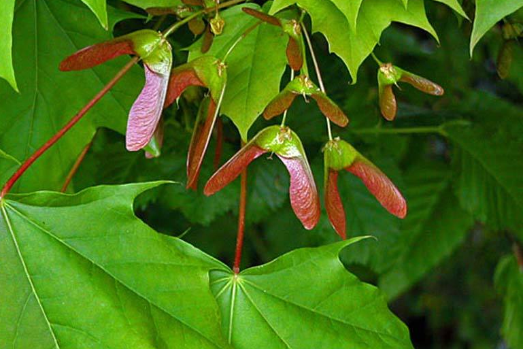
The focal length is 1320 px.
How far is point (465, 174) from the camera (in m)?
0.60
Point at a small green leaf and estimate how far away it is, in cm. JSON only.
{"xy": [337, 22], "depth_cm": 40.6}
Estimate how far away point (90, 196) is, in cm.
40.9
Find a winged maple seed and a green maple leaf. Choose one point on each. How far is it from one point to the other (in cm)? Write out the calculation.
Winged maple seed: pixel (207, 108), depth ≈ 42.6 cm
Green maple leaf: pixel (50, 88), depth ≈ 44.2 cm
Gap across the image ≈ 5.3 cm
Depth gap = 44.2 - 42.6 = 1.6 cm
Distance = sqrt(gap across the image^2 + depth gap^2) = sqrt(5.3^2 + 1.6^2) = 5.5 cm
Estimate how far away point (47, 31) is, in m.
0.45
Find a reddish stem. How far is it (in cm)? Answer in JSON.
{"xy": [65, 128], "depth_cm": 41.8}
